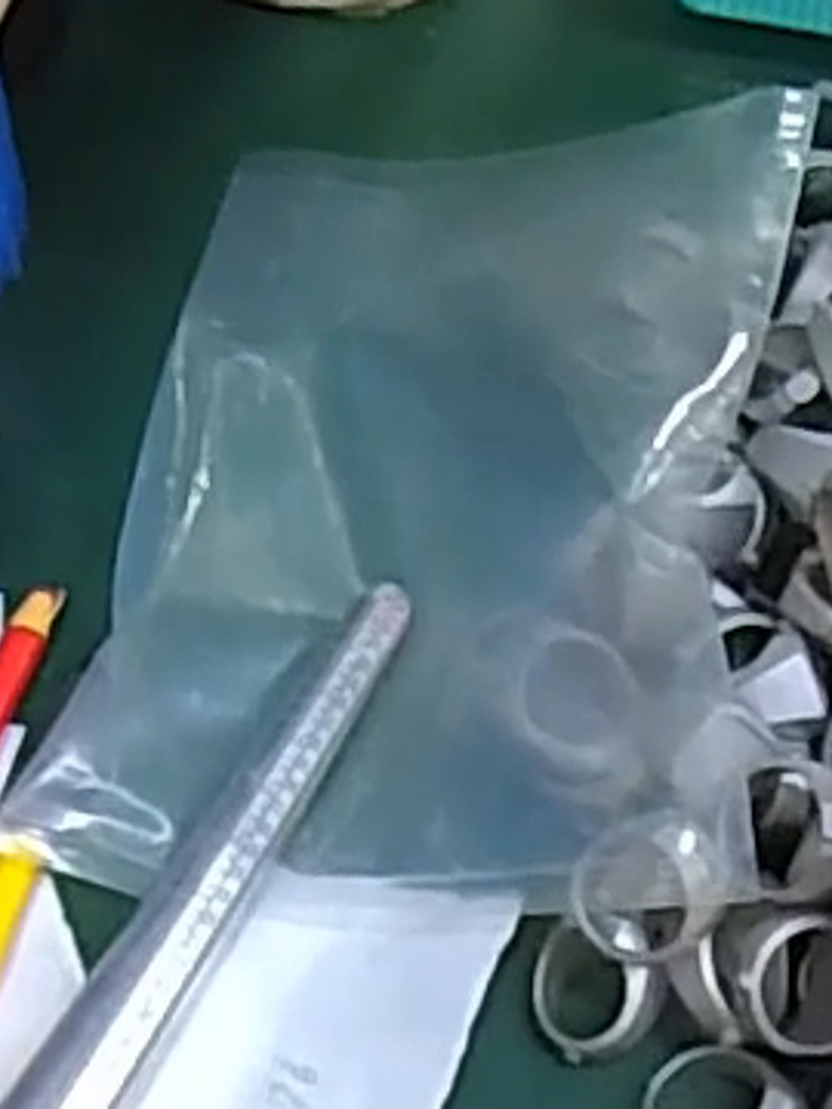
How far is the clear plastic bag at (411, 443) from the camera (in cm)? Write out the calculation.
Edge pixels: (550, 143), (544, 908)
True span ≈ 15.9 cm
Span in pixels = √((550 - 544)² + (908 - 143)²) = 765 px
Focal length ≈ 1780 px
Depth = focal length · true span / span in pixels = 1780 · 15.9 / 765 = 37.0 cm
